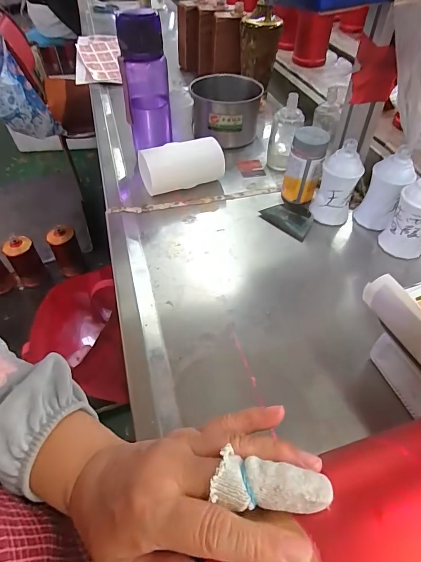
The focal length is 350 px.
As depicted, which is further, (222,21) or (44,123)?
(44,123)

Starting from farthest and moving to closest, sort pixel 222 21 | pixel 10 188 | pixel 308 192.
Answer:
1. pixel 10 188
2. pixel 222 21
3. pixel 308 192

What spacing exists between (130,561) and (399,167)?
0.501 meters

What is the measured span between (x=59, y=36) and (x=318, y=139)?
2172mm

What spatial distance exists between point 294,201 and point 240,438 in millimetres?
433

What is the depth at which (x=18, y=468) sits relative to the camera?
0.236m

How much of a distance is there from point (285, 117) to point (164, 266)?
32.6cm

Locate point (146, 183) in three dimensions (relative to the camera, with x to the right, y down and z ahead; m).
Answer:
(-0.105, -0.160, 0.564)

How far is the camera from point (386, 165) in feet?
1.554

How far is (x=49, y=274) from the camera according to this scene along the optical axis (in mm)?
1218

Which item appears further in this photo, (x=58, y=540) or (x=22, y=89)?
(x=22, y=89)

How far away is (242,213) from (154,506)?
437 mm

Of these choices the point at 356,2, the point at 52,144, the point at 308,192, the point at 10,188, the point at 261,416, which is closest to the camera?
the point at 261,416

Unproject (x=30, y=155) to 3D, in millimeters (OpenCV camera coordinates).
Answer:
(-1024, -715, 1968)

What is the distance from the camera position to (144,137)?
0.618m

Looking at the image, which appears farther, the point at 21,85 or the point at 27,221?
the point at 27,221

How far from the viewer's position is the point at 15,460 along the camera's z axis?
23.6cm

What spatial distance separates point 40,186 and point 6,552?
1599mm

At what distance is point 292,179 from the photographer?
0.541 m

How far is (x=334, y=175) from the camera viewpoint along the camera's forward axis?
48.3cm

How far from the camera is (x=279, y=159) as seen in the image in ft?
2.060

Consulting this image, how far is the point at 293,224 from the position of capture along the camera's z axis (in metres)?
0.524

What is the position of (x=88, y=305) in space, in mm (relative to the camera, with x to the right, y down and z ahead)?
(-308, 62, 883)
